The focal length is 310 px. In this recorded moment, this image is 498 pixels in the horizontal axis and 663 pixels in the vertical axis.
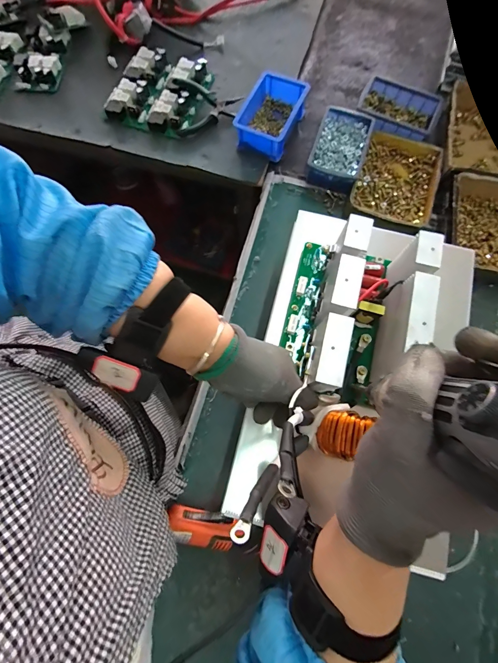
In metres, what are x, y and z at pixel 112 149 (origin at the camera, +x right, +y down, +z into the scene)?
(-0.276, -0.370, 0.633)

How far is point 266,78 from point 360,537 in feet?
2.45

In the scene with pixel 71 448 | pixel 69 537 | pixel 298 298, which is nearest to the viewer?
pixel 69 537

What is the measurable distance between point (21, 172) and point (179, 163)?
0.47 meters

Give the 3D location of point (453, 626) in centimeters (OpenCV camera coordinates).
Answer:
(26.7, 38.7, 40.9)

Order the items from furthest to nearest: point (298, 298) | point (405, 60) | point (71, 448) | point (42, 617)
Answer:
point (405, 60), point (298, 298), point (71, 448), point (42, 617)

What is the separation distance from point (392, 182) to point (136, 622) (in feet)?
2.27

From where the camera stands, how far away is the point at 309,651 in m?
0.20

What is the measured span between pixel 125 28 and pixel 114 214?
739mm

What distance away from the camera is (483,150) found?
616 millimetres

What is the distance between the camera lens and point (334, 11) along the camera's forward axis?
0.74m

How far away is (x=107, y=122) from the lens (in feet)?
2.12

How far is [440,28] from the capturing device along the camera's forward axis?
2.315ft

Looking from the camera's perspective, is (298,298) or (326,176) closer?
(298,298)

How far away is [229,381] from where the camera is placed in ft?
0.95

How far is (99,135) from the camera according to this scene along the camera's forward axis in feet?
2.07

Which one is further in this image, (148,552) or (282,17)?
(282,17)

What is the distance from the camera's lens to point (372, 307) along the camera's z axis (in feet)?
1.18

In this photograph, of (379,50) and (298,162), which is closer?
(298,162)

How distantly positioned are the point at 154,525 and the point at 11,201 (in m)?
0.25

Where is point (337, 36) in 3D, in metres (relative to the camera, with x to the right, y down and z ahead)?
(0.201, -0.676, 0.714)

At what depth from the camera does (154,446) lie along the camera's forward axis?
0.38 metres

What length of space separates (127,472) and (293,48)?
2.964 ft
